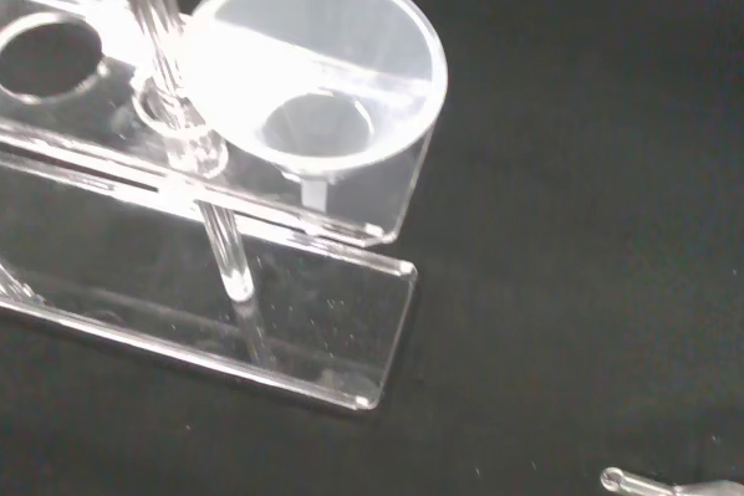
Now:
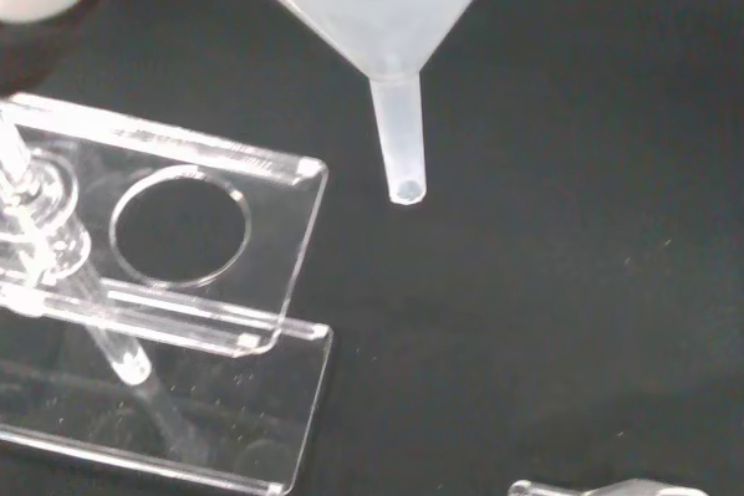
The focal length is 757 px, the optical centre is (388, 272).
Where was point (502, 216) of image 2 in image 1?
[612, 211]
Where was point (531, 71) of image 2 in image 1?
[653, 75]
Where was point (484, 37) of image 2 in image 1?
[609, 39]
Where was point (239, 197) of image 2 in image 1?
hidden
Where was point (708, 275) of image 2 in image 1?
out of view
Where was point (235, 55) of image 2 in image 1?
hidden
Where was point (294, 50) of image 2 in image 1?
hidden
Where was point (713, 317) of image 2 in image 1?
out of view
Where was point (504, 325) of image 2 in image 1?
[606, 314]
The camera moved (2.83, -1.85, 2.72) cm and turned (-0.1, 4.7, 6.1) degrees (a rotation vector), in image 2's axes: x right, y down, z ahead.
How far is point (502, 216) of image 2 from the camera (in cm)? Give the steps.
In image 1: (612, 211)
Lens distortion: small
Corrected for the turn = (612, 211) rotated by (0.1, -4.7, -6.1) degrees = (538, 191)
Parallax in x = 538 - 502 = 36 px
Pixels from centre = 538 - 388 = 150 px
Depth = (focal length · move right - pixels from centre · move ahead) / parallax = (757 · 2.83 - 150 · 2.72) / 36 = (2142.31 - 408) / 36 = 1734.31 / 36 = 48.2 cm
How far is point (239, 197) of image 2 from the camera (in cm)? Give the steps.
In image 1: hidden, so can't triangulate
Depth by eye ≈ 47.7 cm
